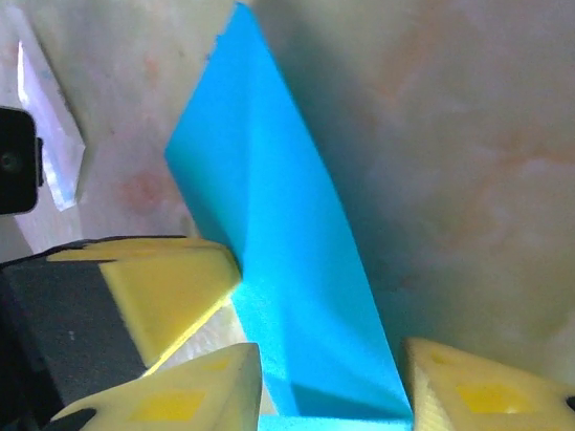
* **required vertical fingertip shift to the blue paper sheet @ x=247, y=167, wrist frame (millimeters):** 31 up
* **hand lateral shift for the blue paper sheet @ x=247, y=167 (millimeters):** 23 to the left
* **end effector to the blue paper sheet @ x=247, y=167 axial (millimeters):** 41
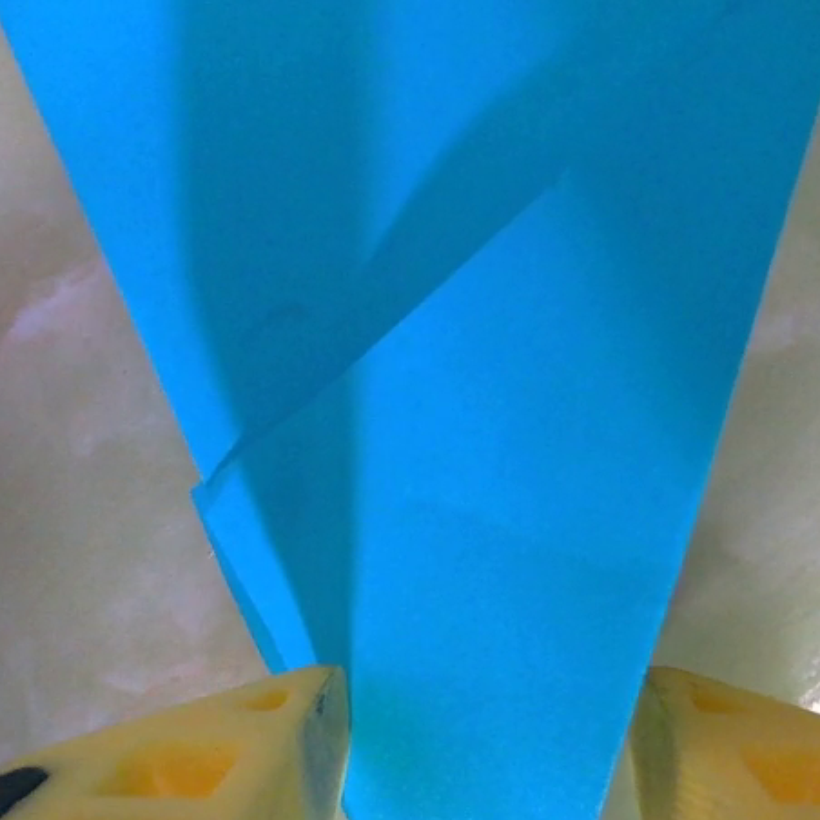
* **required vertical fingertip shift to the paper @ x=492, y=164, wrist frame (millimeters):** 57 up
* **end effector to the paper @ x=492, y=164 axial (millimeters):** 39
